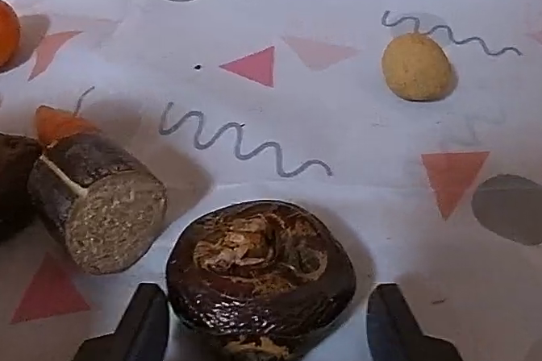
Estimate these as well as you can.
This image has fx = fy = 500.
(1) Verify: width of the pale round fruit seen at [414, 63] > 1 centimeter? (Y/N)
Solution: Y
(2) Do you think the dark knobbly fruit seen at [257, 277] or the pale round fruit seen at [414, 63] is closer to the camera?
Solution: The dark knobbly fruit
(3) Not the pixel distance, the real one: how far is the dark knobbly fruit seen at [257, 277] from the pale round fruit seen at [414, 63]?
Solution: Roughly 4.2 inches
